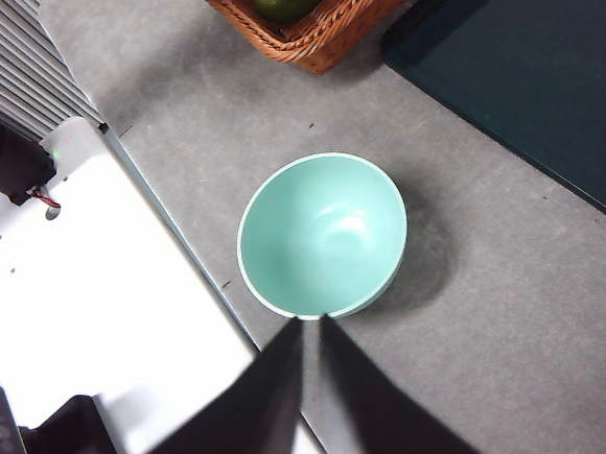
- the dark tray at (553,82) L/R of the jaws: right
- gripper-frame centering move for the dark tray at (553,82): right by 18 centimetres / up by 4 centimetres
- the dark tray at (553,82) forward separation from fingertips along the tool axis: 27 centimetres
